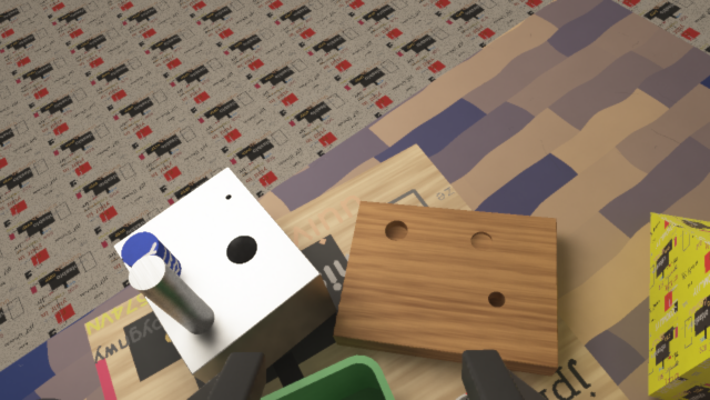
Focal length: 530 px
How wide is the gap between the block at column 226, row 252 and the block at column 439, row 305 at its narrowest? 0.5 centimetres
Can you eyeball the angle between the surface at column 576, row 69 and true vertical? 90°
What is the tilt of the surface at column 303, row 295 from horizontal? 89°
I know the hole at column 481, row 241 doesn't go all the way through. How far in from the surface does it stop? 0.3 centimetres
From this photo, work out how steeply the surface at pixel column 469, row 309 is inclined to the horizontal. 0°
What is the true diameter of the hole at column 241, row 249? 2.1 centimetres
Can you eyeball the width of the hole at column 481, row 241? 1.4 centimetres
